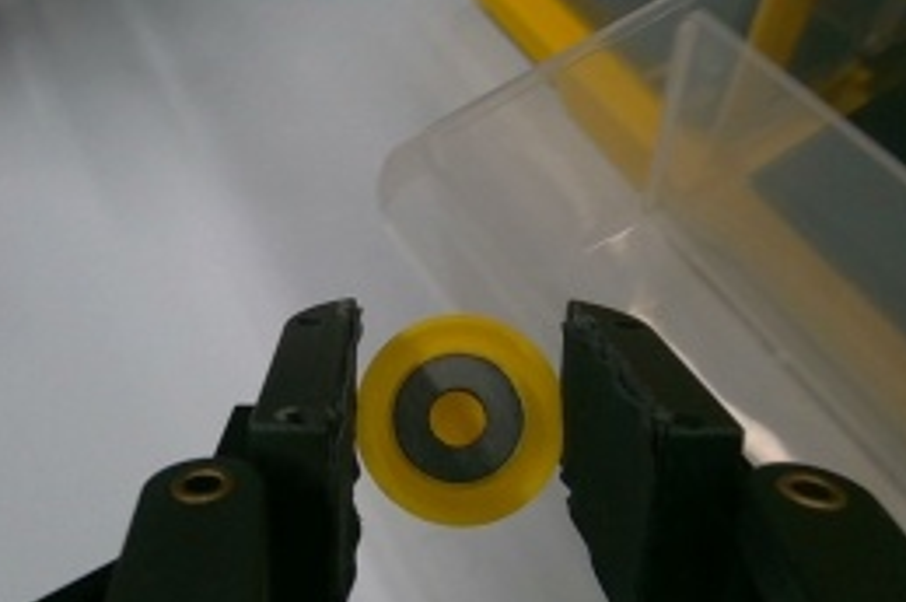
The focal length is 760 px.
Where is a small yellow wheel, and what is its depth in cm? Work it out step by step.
Pixel: (459, 390)
Edges: (459, 316), (459, 523)
Span in pixels = 523 - 316 = 207 px
Physical span ≈ 2.4 cm
Depth = focal length · physical span / span in pixels = 760 · 2.4 / 207 = 8.8 cm
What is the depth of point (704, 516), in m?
0.07
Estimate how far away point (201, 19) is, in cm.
33.4
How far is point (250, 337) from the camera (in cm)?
25.3
